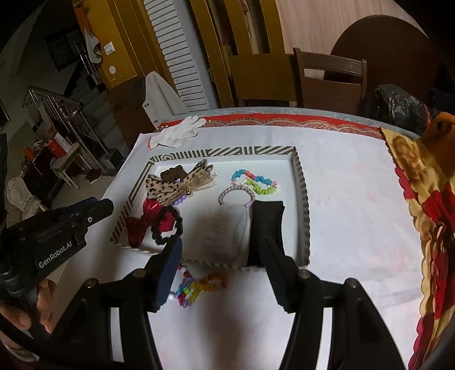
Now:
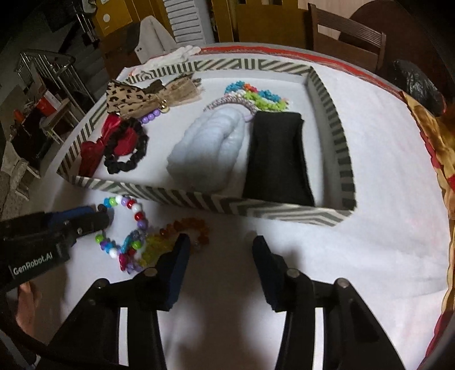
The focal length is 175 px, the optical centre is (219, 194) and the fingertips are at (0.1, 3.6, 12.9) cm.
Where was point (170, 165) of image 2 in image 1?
[205, 246]
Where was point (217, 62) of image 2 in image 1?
[224, 150]
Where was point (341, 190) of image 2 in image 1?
[305, 252]
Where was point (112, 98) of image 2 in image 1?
[151, 189]
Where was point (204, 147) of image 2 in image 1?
[224, 237]
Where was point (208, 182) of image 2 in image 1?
[228, 256]
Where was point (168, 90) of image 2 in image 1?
[190, 178]
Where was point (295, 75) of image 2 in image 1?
[282, 155]
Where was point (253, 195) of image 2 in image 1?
[253, 261]
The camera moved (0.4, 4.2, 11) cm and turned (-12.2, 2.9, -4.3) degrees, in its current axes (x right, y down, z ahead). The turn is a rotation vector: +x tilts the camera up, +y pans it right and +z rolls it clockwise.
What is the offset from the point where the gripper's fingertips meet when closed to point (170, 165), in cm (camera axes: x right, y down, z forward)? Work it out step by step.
In image 1: (205, 246)
Lens distortion: too large to triangulate
Depth by eye ≈ 13.9 cm
Right of the camera ≈ -4.1 cm
Down from the camera ≈ -2.4 cm
Offset = (right, down, depth) - fingertips = (-4.1, -2.4, 13.9) - (0.1, 3.6, 12.9) = (-4.2, -6.0, 1.0) cm
Is that point where the fingertips would close? no
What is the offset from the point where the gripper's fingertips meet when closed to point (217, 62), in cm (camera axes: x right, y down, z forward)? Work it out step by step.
In image 1: (224, 150)
Lens distortion: too large to triangulate
Depth by eye ≈ 21.2 cm
Right of the camera ≈ -0.3 cm
Down from the camera ≈ -20.4 cm
Offset = (right, down, depth) - fingertips = (-0.3, -20.4, 21.2) - (0.1, 3.6, 12.9) = (-0.4, -24.0, 8.3) cm
Is that point where the fingertips would close? no
